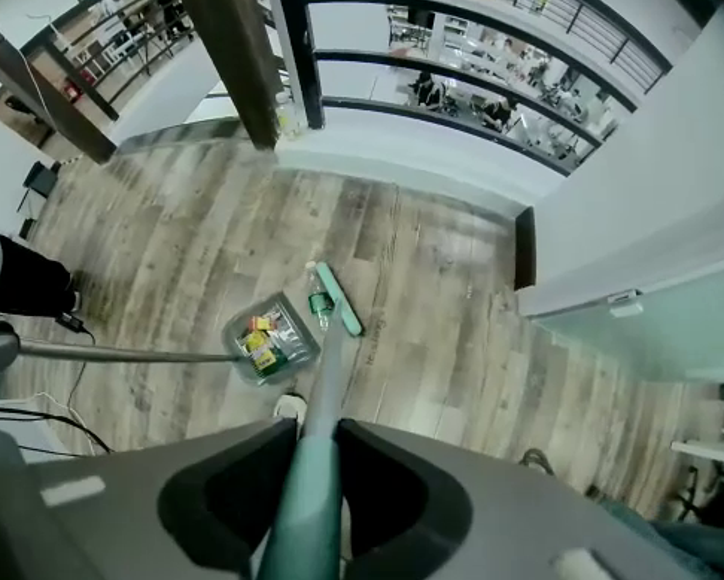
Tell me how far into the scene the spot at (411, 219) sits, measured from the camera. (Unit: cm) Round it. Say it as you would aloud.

eighty centimetres

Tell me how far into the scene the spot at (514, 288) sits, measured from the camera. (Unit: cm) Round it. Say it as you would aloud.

seventy-six centimetres

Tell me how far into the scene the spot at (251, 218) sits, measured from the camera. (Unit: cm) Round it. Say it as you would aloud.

seventy-seven centimetres

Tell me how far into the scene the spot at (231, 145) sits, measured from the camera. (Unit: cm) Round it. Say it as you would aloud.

eighty-seven centimetres

